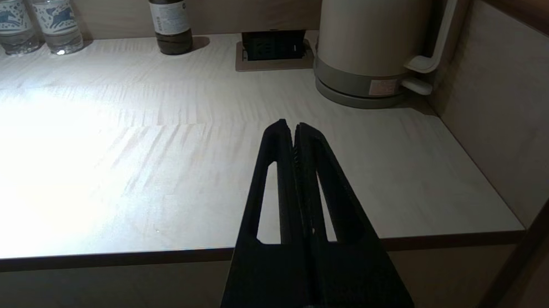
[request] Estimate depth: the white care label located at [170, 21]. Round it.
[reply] It's roughly 62 centimetres from the lens.
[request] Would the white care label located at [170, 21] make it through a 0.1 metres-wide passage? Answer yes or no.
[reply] Yes.
